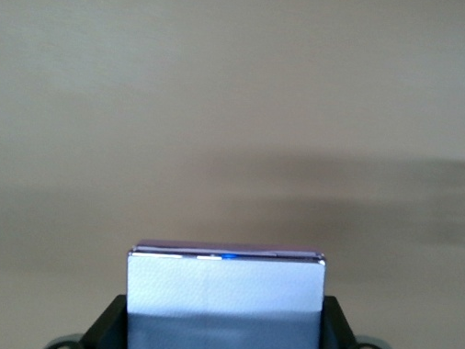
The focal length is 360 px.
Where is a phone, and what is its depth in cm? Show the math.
Pixel: (225, 315)
Edges: (128, 319), (320, 319)
Apparent span = 320 − 128 = 192 px
Real span ≈ 7.2 cm
Distance = focal length × real span ÷ apparent span = 360 × 7.2 ÷ 192 = 13.5 cm
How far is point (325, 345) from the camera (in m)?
0.13
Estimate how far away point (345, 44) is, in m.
0.38
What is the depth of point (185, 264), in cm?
13.0
